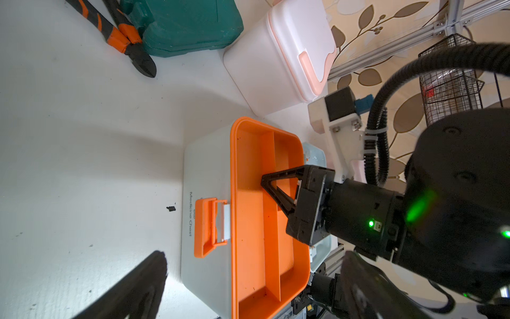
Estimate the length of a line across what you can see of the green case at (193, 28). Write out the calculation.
Real span ≈ 17.8 cm
Edge pixels: (136, 28), (243, 28)
Apparent span = 243 - 136 = 107 px
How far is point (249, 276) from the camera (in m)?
0.233
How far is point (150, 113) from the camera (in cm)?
25.4
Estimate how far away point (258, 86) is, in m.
0.358
